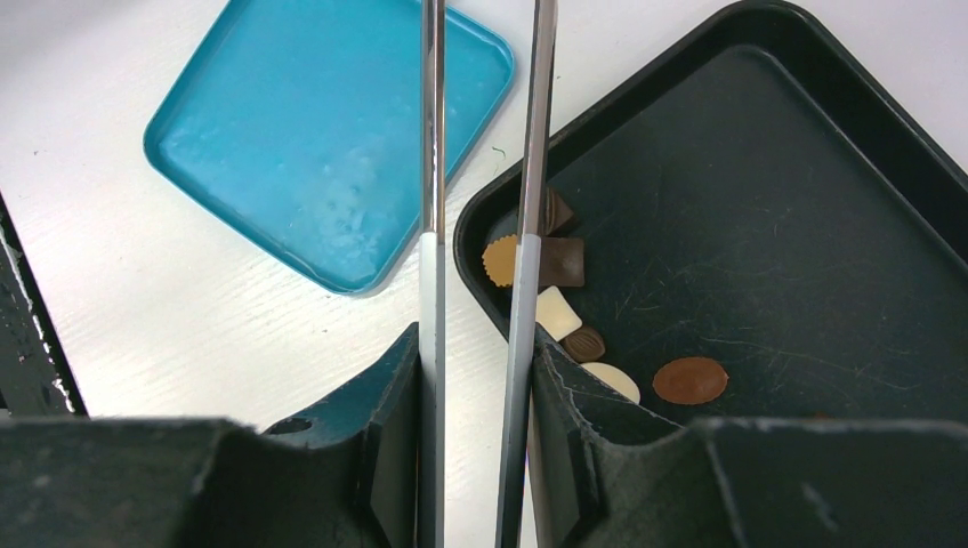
The distance from the camera to the black tray at (x=764, y=193) comes out to 11.1 in.
Measured across, the brown disc at (x=691, y=379) comes to 1.0 in.
The length of the brown disc at (x=691, y=379) is about 1.5 in.
Measured point to point, the black tray at (x=764, y=193) and the brown disc at (x=691, y=379) are 4.6 in apart.
